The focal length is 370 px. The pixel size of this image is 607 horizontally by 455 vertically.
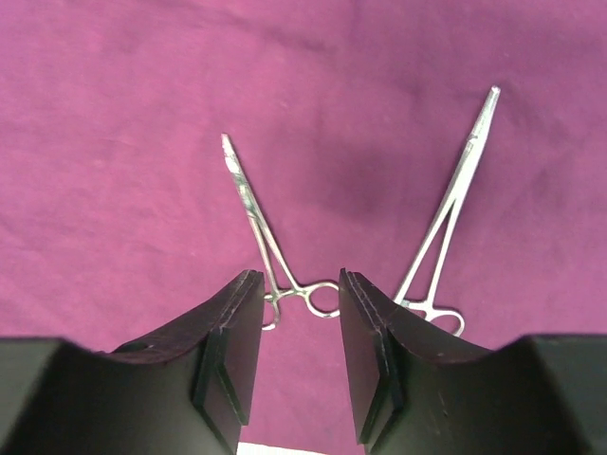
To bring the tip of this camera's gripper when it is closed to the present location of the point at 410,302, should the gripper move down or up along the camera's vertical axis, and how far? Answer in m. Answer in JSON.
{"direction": "down", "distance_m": 0.028}

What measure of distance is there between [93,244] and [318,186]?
126mm

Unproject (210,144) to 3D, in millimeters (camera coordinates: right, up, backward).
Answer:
(-42, 38, -173)

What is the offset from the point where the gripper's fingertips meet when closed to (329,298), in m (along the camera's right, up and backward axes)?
(0.020, -0.024, -0.075)

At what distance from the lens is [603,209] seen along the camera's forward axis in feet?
0.641

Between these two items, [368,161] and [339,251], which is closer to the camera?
[368,161]

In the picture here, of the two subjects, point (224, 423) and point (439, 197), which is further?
point (439, 197)

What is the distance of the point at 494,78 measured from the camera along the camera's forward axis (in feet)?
0.525

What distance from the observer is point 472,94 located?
0.536ft

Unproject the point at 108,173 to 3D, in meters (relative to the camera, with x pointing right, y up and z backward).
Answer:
(-0.094, 0.025, -0.180)

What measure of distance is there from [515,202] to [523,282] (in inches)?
2.29

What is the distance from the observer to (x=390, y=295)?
22.4cm

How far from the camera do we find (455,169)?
181 millimetres

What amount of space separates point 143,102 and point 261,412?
9.25 inches

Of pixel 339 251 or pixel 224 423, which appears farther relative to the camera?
pixel 339 251

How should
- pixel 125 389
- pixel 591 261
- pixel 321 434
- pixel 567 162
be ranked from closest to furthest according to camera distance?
pixel 125 389
pixel 567 162
pixel 591 261
pixel 321 434

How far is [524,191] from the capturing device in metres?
0.189

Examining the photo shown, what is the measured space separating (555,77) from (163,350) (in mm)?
186

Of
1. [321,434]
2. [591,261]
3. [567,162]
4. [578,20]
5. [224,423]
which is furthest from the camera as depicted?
[321,434]

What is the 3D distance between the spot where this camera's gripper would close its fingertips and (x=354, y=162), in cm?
6.4

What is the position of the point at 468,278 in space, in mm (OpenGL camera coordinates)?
(98, -31, -218)

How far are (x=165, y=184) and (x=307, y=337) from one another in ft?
0.429

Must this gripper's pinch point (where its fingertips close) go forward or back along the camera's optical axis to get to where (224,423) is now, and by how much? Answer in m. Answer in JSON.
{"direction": "back", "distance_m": 0.067}

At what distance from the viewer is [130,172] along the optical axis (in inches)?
7.08

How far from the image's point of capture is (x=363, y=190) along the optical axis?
18.7cm

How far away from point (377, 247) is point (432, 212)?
3.5cm

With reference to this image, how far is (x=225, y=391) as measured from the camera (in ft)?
0.273
